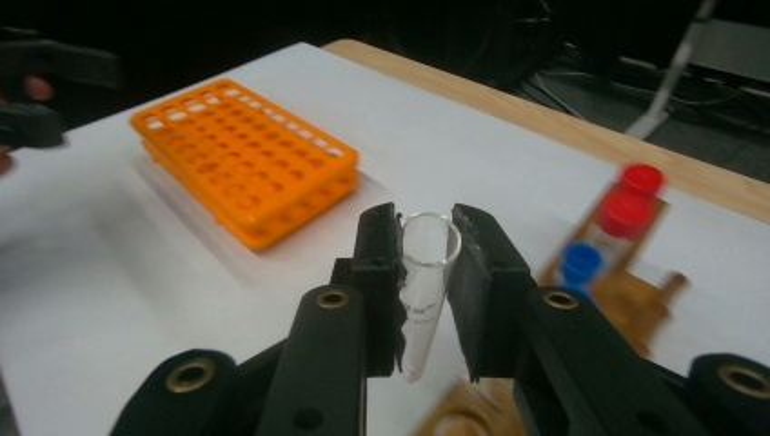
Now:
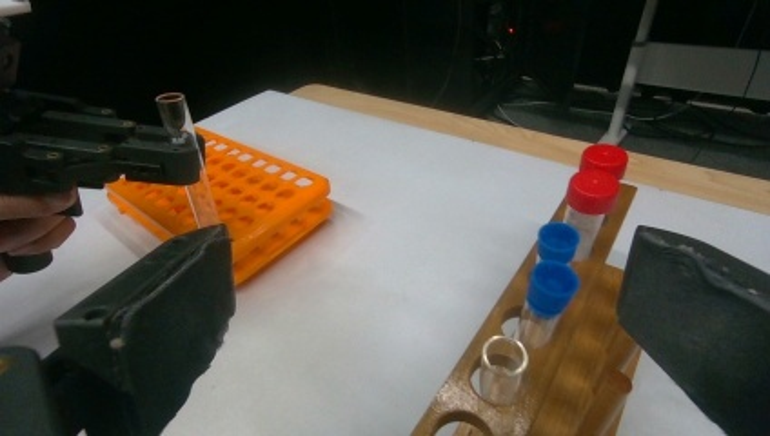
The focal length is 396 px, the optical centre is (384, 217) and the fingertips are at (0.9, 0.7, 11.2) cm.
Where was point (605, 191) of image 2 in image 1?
[637, 218]
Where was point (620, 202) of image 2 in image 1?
[649, 220]
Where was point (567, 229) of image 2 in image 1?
[591, 252]
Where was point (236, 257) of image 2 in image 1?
[263, 222]
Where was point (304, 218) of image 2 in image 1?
[331, 188]
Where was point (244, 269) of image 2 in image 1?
[269, 235]
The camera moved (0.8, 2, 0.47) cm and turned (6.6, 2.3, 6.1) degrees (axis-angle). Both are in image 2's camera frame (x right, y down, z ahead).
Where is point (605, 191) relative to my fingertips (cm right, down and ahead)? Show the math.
Match in image 1: (637, 218)
Lens distortion: small
With the camera's turn undone = (637, 218) rotated by (-6.6, -2.3, -6.1) degrees = (617, 238)
Parallax in y = 238 − 191 = 47 px
Pixels from centre = 238 − 217 = 21 px
Depth = (focal length × move down − pixels from centre × move ahead) ÷ parallax = (396 × 2 − 21 × 0.47) ÷ 47 = (792 − 9.87) ÷ 47 = 782.13 ÷ 47 = 16.6 cm
Right of the camera = (x − centre x) × depth ÷ focal length = (605 − 384) × 16.6 ÷ 396 = 9.3 cm
Down from the camera = (y − centre y) × depth ÷ focal length = (191 − 217) × 16.6 ÷ 396 = -1.1 cm
From the fingertips = (right, down, depth) − fingertips = (9.3, -1.1, 16.6) − (0.9, 0.7, 11.2) = (8.4, -1.8, 5.4) cm
Would the fingertips close on that exact spot? no
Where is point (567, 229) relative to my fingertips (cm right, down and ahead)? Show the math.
Match in image 1: (591, 252)
Lens distortion: small
With the camera's turn undone = (591, 252) rotated by (-6.6, -2.3, -6.1) degrees = (579, 276)
Parallax in y = 276 − 229 = 47 px
Pixels from centre = 276 − 217 = 59 px
Depth = (focal length × move down − pixels from centre × move ahead) ÷ parallax = (396 × 2 − 59 × 0.47) ÷ 47 = (792 − 27.73) ÷ 47 = 764.27 ÷ 47 = 16.3 cm
Right of the camera = (x − centre x) × depth ÷ focal length = (567 − 384) × 16.3 ÷ 396 = 7.5 cm
Down from the camera = (y − centre y) × depth ÷ focal length = (229 − 217) × 16.3 ÷ 396 = 0.5 cm
From the fingertips = (right, down, depth) − fingertips = (7.5, 0.5, 16.3) − (0.9, 0.7, 11.2) = (6.6, -0.2, 5.1) cm
Would the fingertips close on that exact spot? no
